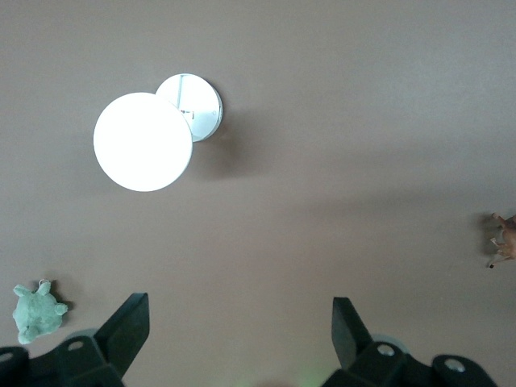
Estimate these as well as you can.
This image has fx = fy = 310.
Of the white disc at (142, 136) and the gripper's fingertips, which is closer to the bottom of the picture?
the gripper's fingertips

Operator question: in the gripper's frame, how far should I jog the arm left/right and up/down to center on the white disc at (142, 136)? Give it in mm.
131 to the left; 115 up

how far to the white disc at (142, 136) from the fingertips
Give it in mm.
279

